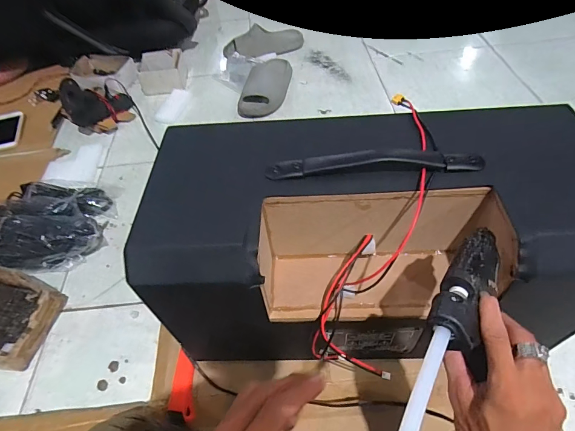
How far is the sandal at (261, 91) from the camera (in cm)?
109.4
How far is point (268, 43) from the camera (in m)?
1.220
